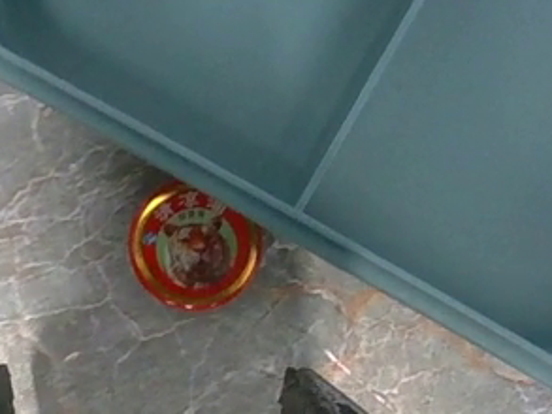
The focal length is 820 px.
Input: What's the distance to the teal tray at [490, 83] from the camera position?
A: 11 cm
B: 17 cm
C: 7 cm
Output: B
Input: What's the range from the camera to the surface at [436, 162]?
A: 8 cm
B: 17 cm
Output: B
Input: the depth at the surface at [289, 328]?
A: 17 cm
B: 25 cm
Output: A
